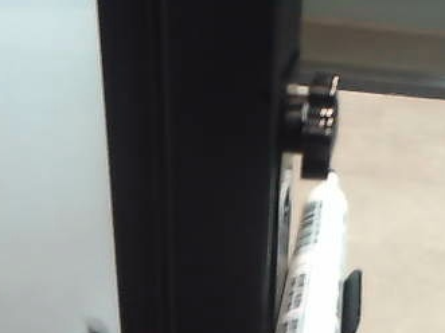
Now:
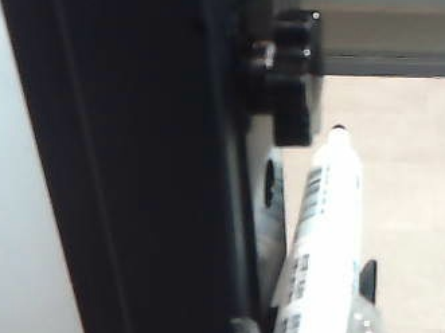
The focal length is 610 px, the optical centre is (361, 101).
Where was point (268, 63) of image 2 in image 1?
[303, 118]
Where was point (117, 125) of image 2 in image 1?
[192, 156]
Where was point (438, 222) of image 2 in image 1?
[386, 237]
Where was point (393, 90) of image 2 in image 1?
[349, 104]
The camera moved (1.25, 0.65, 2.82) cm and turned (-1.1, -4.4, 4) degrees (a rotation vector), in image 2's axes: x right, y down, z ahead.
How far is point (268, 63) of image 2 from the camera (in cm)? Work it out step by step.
Same point in image 1: (303, 118)
Lens distortion: small
With the camera's turn undone = (303, 118) rotated by (1.1, 4.4, -4) degrees = (351, 109)
Parallax in x = 351 - 268 = 83 px
Pixels from centre = 351 - 361 = -10 px
Depth = (focal length * move right - pixels from centre * move ahead) / parallax = (610 * 1.25 - (-10) * 2.82) / 83 = (762.5 - (-28.2)) / 83 = 790.7 / 83 = 9.5 cm
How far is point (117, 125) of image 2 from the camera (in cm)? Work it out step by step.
Same point in image 1: (192, 156)
Lens distortion: small
With the camera's turn undone = (192, 156) rotated by (1.1, 4.4, -4) degrees = (245, 153)
Parallax in x = 245 - 117 = 128 px
Pixels from centre = 245 - 361 = -116 px
Depth = (focal length * move right - pixels from centre * move ahead) / parallax = (610 * 1.25 - (-116) * 2.82) / 128 = (762.5 - (-327.12)) / 128 = 1089.62 / 128 = 8.5 cm
